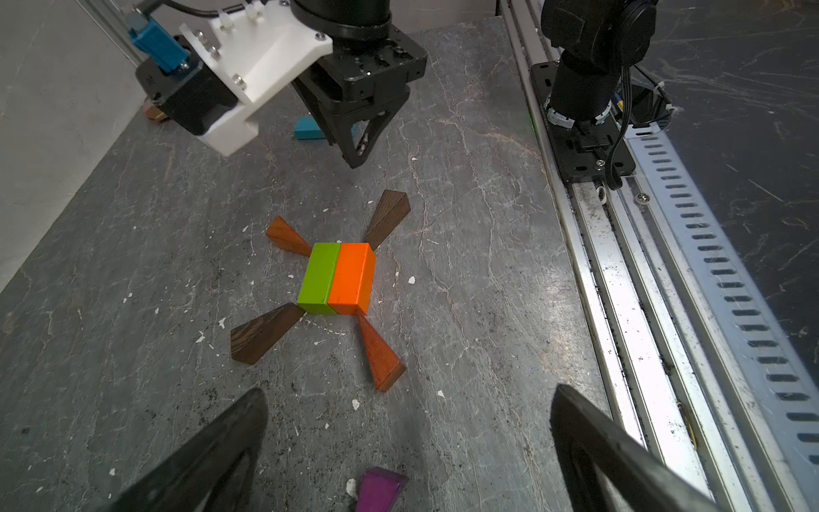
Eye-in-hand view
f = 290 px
relative position of the purple wedge at x=378, y=489 wrt fingertips in gripper coords
(Unit: millimeters)
left by 20, then down by 129, then forward by 36
The rail at x=643, y=310: still ahead of the fingertips after they advance 200 millimetres in the direction they face? True or false?
false
Lateral shift needed to align the end effector with the rail at x=643, y=310, in millimeters?
right by 201
